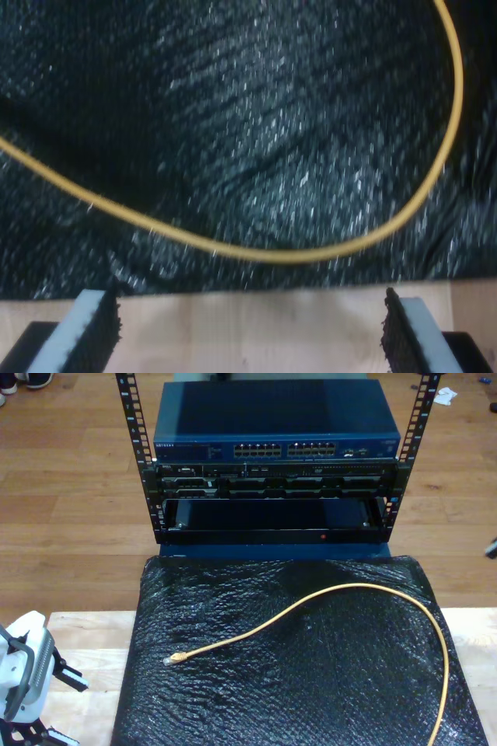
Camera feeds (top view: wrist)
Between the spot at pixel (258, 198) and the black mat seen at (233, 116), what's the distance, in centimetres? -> 6.5 cm
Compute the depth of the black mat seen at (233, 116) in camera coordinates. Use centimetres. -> 35.7 cm
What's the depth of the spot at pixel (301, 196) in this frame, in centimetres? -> 34.4 cm
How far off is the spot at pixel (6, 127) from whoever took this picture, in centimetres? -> 36.9 cm
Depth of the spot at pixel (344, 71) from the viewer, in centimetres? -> 35.5 cm
